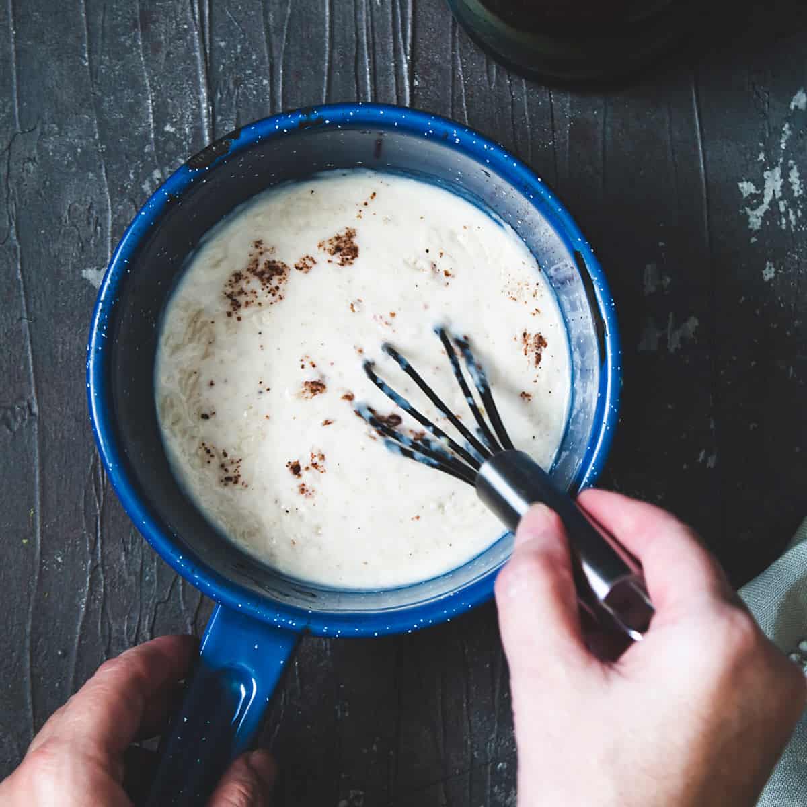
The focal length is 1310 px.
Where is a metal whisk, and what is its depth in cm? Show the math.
Location: (512, 483)
Edges: (384, 350), (650, 618)
Span in pixels = √((650 - 384)² + (618 - 350)²) = 378 px
Physical span ≈ 10.7 cm
Depth = focal length · physical span / span in pixels = 1310 · 10.7 / 378 = 37.1 cm
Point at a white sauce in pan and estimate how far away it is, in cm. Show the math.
Location: (311, 374)
Edges: (253, 554), (446, 193)
Span in pixels = √((446 - 253)² + (554 - 193)²) = 409 px
Physical span ≈ 13.3 cm
Depth = focal length · physical span / span in pixels = 1310 · 13.3 / 409 = 42.6 cm
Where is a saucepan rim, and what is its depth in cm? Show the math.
Location: (122, 267)
Edges: (203, 590), (465, 126)
Span in pixels = √((465 - 203)² + (590 - 126)²) = 533 px
Physical span ≈ 16.0 cm
Depth = focal length · physical span / span in pixels = 1310 · 16.0 / 533 = 39.3 cm
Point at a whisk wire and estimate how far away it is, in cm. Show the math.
Location: (442, 442)
Edges: (382, 348), (487, 458)
Span in pixels = √((487 - 382)² + (458 - 348)²) = 152 px
Physical span ≈ 4.8 cm
Depth = focal length · physical span / span in pixels = 1310 · 4.8 / 152 = 41.4 cm
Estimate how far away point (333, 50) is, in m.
0.445
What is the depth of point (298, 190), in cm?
43.1
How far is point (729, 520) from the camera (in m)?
0.450
